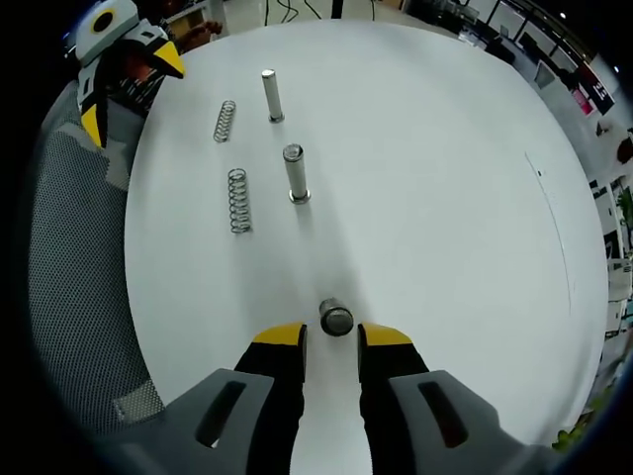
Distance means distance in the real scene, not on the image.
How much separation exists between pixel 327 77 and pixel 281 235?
0.214 metres

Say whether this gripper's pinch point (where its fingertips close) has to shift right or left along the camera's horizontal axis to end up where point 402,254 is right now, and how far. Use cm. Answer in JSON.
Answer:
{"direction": "right", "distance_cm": 5.8}

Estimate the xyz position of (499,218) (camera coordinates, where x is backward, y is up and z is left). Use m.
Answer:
(-0.174, 0.019, -0.197)

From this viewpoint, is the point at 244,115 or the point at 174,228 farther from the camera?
the point at 244,115

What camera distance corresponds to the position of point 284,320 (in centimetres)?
14.1

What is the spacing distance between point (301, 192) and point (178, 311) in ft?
0.469

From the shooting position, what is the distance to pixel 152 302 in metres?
0.136

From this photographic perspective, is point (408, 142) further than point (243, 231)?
Yes

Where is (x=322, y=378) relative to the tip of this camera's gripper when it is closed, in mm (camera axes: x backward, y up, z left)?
(-5, -45, 5)

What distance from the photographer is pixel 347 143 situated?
0.184m

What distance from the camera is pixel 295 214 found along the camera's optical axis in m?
0.163

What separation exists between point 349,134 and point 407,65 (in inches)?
8.73

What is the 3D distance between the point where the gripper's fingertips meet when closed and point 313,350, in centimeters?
2.7

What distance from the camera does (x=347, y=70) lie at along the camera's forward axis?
0.729 feet

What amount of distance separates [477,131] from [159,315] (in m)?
0.429

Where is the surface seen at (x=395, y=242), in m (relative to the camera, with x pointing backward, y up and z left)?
(-0.160, -0.006, -0.056)

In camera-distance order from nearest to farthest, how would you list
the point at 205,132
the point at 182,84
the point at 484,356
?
the point at 484,356, the point at 205,132, the point at 182,84

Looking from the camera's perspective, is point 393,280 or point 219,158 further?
point 219,158

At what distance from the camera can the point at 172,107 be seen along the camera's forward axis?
0.200m

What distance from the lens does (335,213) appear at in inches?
6.48

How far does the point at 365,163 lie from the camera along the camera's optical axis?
0.178 meters

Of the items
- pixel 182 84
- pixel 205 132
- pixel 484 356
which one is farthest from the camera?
pixel 182 84

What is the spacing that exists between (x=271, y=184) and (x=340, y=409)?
194 millimetres

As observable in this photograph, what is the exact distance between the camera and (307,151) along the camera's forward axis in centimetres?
17.9

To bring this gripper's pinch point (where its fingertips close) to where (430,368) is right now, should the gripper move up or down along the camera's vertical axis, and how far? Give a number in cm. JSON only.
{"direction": "down", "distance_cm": 4.9}

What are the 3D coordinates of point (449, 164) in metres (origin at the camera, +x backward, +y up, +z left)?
(-0.186, 0.075, -0.134)

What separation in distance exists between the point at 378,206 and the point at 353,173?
36 millimetres
